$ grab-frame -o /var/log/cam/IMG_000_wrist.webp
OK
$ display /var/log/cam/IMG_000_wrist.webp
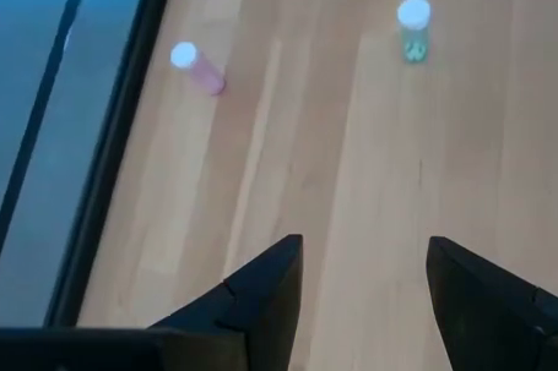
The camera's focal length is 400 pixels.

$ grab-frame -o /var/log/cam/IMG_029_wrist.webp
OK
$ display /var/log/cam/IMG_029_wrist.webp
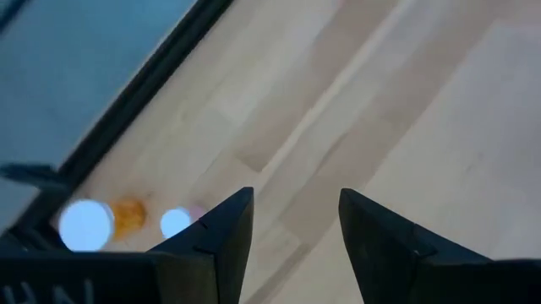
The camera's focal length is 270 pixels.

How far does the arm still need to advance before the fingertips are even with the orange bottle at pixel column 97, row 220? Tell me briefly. 4.0in or so.
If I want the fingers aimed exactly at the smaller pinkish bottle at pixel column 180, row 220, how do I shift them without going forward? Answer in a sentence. The move is 3.5in left and 3.0in down.
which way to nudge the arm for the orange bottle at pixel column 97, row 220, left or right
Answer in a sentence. That's left.
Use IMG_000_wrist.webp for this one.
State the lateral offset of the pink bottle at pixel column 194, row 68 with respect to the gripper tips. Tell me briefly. For the pink bottle at pixel column 194, row 68: 5.5in left.
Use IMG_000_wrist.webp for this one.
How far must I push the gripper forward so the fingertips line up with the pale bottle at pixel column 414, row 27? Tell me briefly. 9.9in ahead.
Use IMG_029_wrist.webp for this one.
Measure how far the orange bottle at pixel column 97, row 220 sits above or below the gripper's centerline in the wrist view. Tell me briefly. 3.0in down in the tool frame.
